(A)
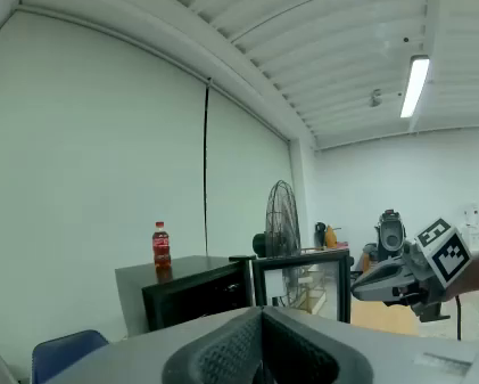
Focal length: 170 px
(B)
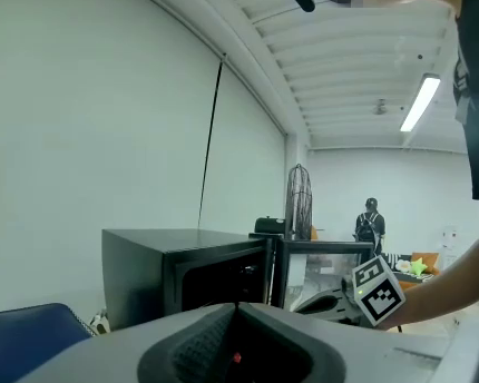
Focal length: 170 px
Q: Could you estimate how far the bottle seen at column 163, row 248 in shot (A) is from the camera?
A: roughly 1.9 feet
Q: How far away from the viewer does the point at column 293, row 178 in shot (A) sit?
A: roughly 9.4 feet
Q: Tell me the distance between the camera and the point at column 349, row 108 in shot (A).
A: roughly 8.1 feet
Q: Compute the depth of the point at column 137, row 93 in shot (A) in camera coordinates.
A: roughly 3.5 feet
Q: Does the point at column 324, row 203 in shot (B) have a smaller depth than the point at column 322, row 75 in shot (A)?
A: no
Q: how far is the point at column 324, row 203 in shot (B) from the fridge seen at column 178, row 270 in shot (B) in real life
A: roughly 11.6 feet
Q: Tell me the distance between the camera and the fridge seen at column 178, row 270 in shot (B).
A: roughly 0.7 feet
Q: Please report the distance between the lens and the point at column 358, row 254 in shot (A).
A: roughly 8.8 feet
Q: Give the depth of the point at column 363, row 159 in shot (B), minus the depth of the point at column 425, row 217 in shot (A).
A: 3.1 feet
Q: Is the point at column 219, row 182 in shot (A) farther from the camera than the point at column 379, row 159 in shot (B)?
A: no
